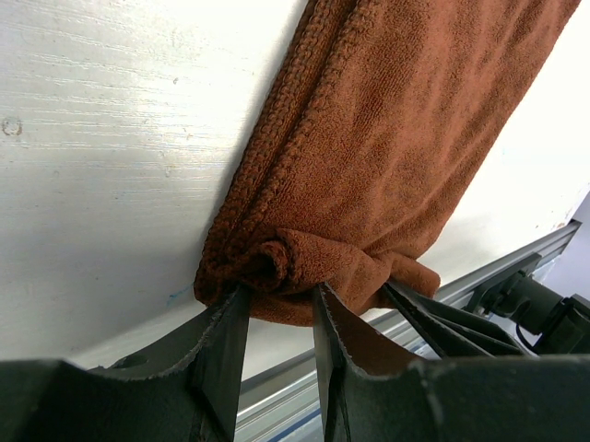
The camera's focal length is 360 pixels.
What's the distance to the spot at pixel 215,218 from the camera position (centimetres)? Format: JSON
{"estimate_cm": 13.0}
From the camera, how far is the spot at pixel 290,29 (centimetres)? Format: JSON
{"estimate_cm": 11.2}
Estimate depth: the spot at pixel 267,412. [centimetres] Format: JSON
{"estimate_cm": 24.1}
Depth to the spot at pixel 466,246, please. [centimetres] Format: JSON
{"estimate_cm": 32.9}
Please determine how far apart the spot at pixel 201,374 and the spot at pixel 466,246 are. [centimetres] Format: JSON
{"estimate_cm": 31.2}
